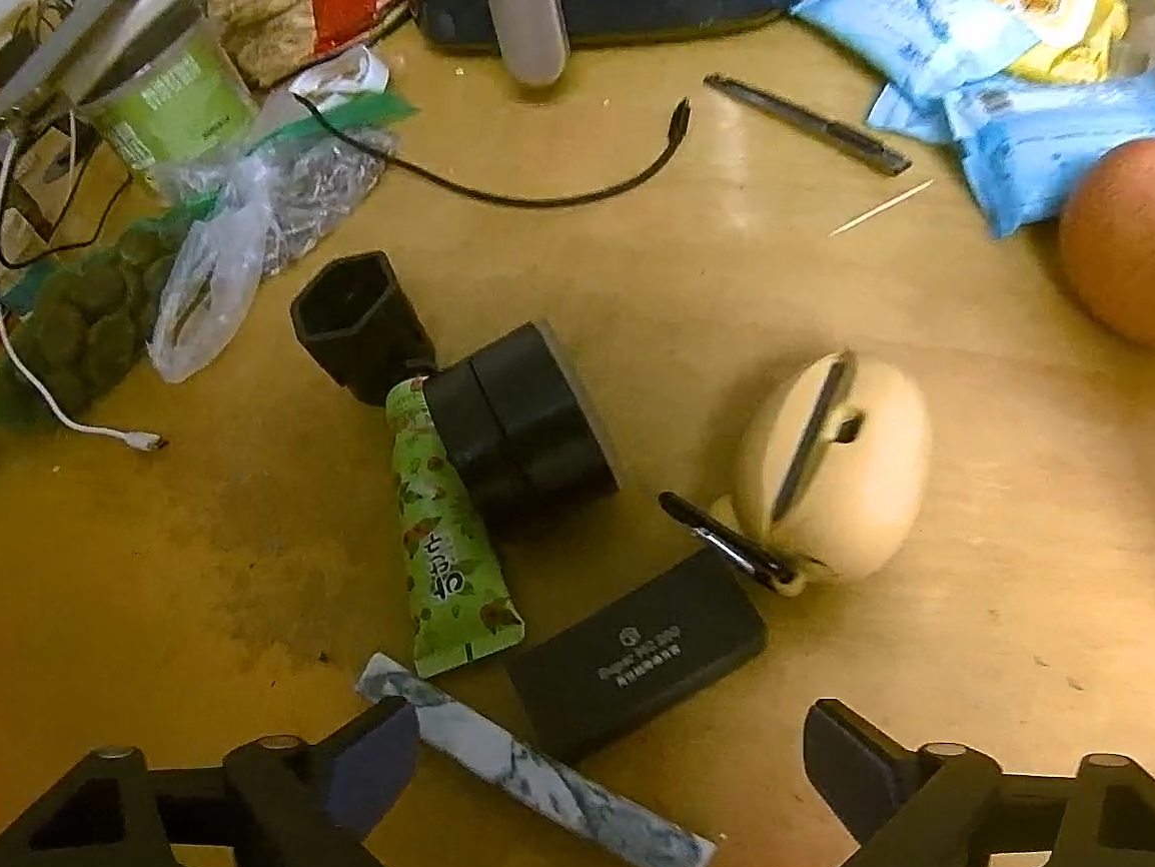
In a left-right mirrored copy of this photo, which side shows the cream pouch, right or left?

Left.

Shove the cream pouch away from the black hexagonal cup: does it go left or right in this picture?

Right.

